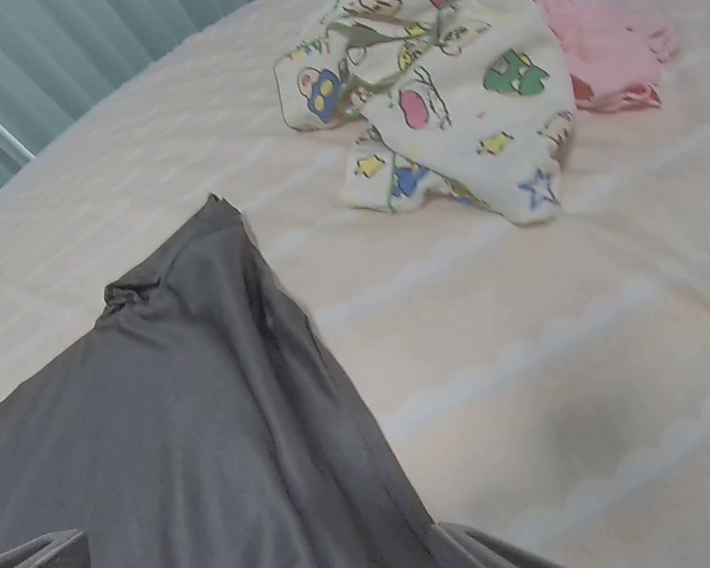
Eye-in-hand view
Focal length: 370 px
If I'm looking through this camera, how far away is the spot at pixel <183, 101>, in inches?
23.1 in

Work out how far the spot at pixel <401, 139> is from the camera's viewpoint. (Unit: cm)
28.0 cm

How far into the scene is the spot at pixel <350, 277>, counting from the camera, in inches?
10.0 in

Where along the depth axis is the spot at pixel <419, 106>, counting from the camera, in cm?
28.2 cm

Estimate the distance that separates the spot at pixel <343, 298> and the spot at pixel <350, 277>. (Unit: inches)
0.7 in

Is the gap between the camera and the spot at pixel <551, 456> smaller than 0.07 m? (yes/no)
No

